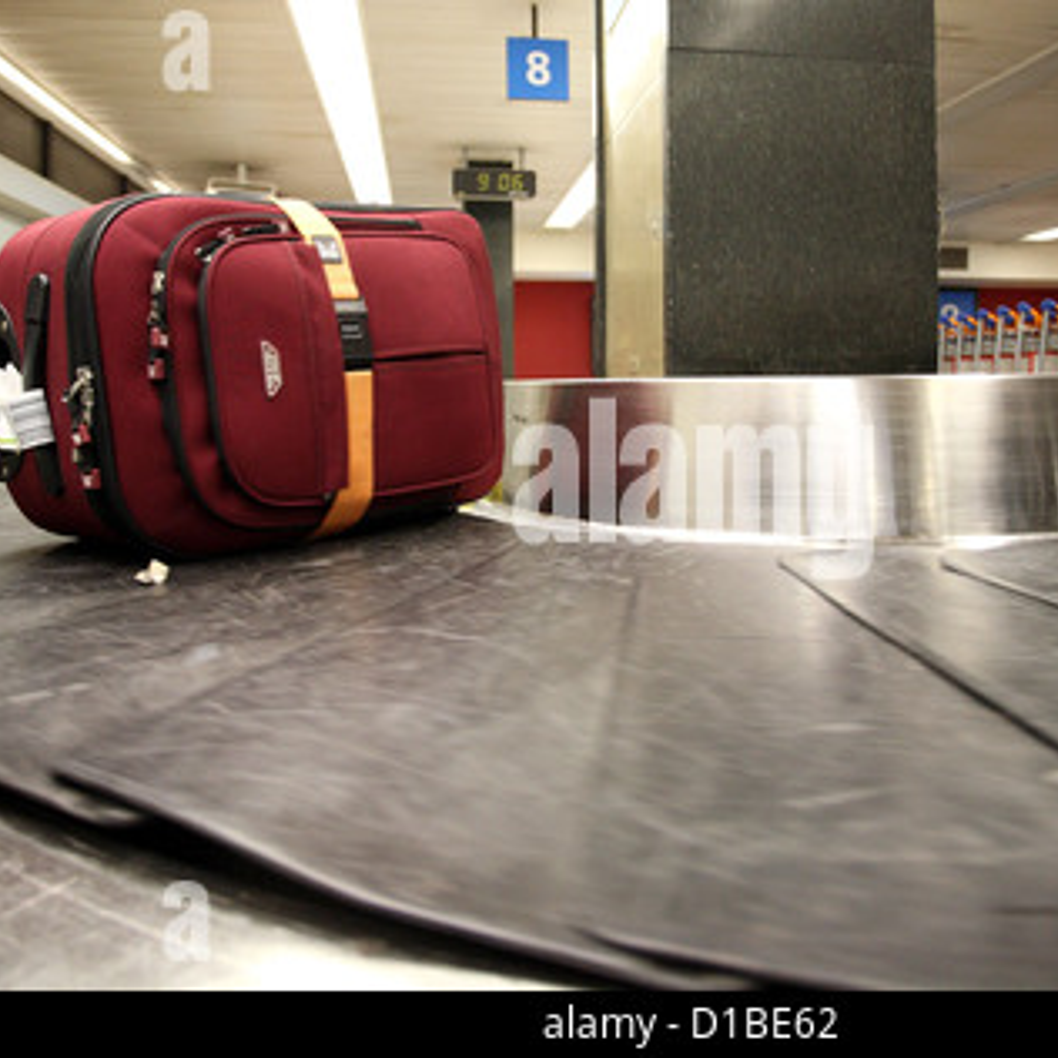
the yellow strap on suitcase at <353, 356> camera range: 1.64 metres.
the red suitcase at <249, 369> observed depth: 1.52 metres.
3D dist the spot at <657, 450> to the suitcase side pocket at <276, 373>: 0.51 metres.
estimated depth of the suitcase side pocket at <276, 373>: 1.55 metres.
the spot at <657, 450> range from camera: 1.74 metres.
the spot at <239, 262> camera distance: 1.53 metres.
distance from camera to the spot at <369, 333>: 1.66 metres.
